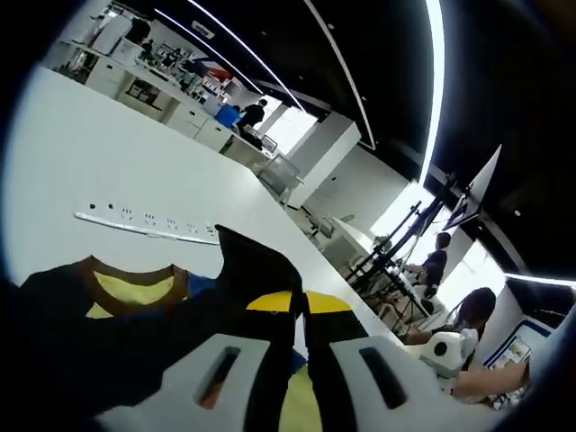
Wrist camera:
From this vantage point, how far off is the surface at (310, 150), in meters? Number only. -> 4.329
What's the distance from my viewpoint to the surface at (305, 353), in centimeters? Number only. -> 23.4
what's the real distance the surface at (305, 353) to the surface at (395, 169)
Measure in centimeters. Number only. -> 517.8
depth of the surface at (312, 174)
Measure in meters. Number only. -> 4.308
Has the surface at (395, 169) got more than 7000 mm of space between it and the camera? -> No
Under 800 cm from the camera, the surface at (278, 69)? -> Yes
